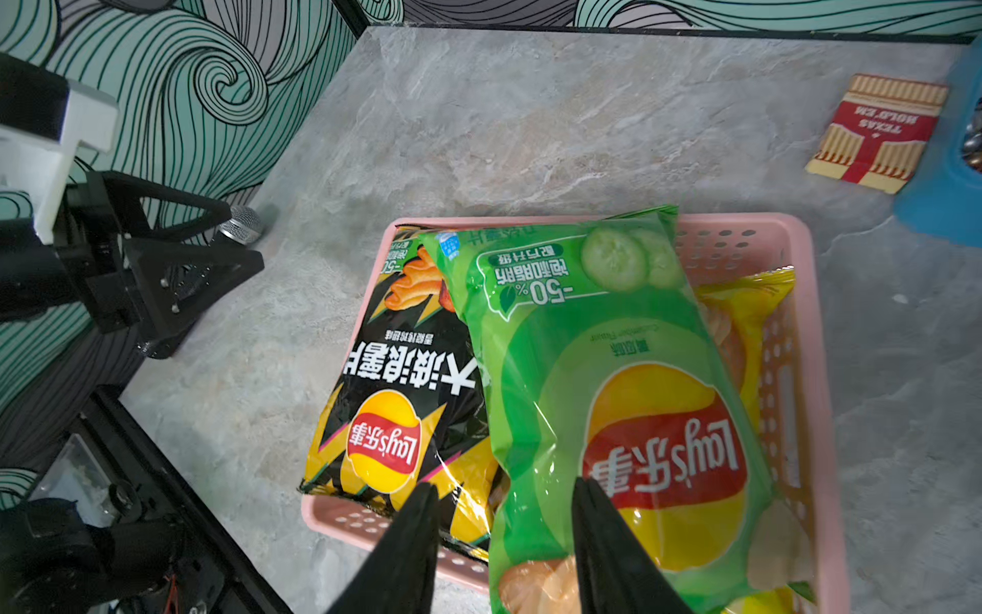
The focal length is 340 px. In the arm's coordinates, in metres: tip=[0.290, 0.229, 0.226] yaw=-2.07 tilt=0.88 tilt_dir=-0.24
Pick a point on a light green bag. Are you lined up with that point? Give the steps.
Light green bag: pixel (612, 372)
Going straight down, the gripper lands at: (538, 483)
Offset right in the picture ≈ 0.033 m
Offset up in the picture ≈ 0.042 m
Picture right, in the arm's axes = (cos(yaw), sin(yaw)) = (cos(-2.07), sin(-2.07)) = (-0.479, -0.878)
Picture up, in the arm's axes = (-sin(yaw), cos(yaw)) = (0.878, -0.479)
Move = offset right * picture right + offset up * picture up = 0.033 * (-0.479, -0.878) + 0.042 * (0.878, -0.479) = (0.021, -0.049) m
New position = tip + move = (0.290, 0.229) + (0.021, -0.049) = (0.311, 0.180) m
Length of the move = sqrt(0.021^2 + (-0.049)^2) = 0.053 m
Lined up (within 0.02 m)? 0.053 >= 0.02, so no
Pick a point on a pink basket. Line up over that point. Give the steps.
Pink basket: pixel (797, 256)
Going straight down, the gripper lands at: (538, 483)
Offset right in the picture ≈ 0.157 m
Offset up in the picture ≈ 0.124 m
Picture right, in the arm's axes = (cos(yaw), sin(yaw)) = (cos(-2.07), sin(-2.07)) = (-0.479, -0.878)
Picture up, in the arm's axes = (-sin(yaw), cos(yaw)) = (0.878, -0.479)
Move = offset right * picture right + offset up * picture up = 0.157 * (-0.479, -0.878) + 0.124 * (0.878, -0.479) = (0.034, -0.197) m
New position = tip + move = (0.290, 0.229) + (0.034, -0.197) = (0.324, 0.032) m
Length of the move = sqrt(0.034^2 + (-0.197)^2) = 0.200 m
Already lined up (within 0.02 m)? 0.200 >= 0.02, so no
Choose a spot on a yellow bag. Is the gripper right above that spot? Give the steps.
Yellow bag: pixel (744, 319)
Going straight down, the gripper lands at: (538, 483)
Offset right in the picture ≈ 0.119 m
Offset up in the picture ≈ 0.087 m
Picture right, in the arm's axes = (cos(yaw), sin(yaw)) = (cos(-2.07), sin(-2.07)) = (-0.479, -0.878)
Picture up, in the arm's axes = (-sin(yaw), cos(yaw)) = (0.878, -0.479)
Move = offset right * picture right + offset up * picture up = 0.119 * (-0.479, -0.878) + 0.087 * (0.878, -0.479) = (0.019, -0.146) m
New position = tip + move = (0.290, 0.229) + (0.019, -0.146) = (0.309, 0.083) m
Length of the move = sqrt(0.019^2 + (-0.146)^2) = 0.147 m
Lined up (within 0.02 m)? 0.147 >= 0.02, so no
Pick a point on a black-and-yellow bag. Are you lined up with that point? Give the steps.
Black-and-yellow bag: pixel (404, 398)
Going straight down, the gripper lands at: (538, 483)
Offset right in the picture ≈ -0.093 m
Offset up in the picture ≈ 0.039 m
Picture right, in the arm's axes = (cos(yaw), sin(yaw)) = (cos(-2.07), sin(-2.07)) = (-0.479, -0.878)
Picture up, in the arm's axes = (-sin(yaw), cos(yaw)) = (0.878, -0.479)
Move = offset right * picture right + offset up * picture up = -0.093 * (-0.479, -0.878) + 0.039 * (0.878, -0.479) = (0.079, 0.063) m
New position = tip + move = (0.290, 0.229) + (0.079, 0.063) = (0.369, 0.292) m
Length of the move = sqrt(0.079^2 + 0.063^2) = 0.101 m
Lined up (within 0.02 m)? 0.101 >= 0.02, so no
